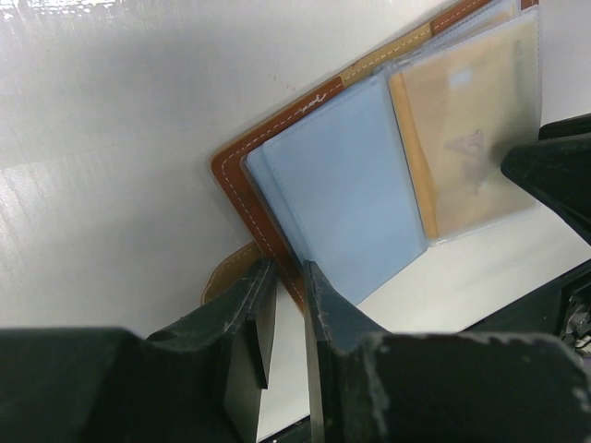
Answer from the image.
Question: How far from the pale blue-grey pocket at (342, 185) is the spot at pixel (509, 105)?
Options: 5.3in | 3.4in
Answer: 3.4in

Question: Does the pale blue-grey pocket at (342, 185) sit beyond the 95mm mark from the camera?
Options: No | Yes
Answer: Yes

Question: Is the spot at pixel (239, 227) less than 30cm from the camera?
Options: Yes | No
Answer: Yes

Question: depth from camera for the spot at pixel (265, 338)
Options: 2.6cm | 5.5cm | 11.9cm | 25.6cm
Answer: 11.9cm

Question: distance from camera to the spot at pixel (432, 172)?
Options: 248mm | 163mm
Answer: 163mm

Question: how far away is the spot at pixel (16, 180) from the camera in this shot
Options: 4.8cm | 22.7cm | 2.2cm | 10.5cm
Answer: 10.5cm

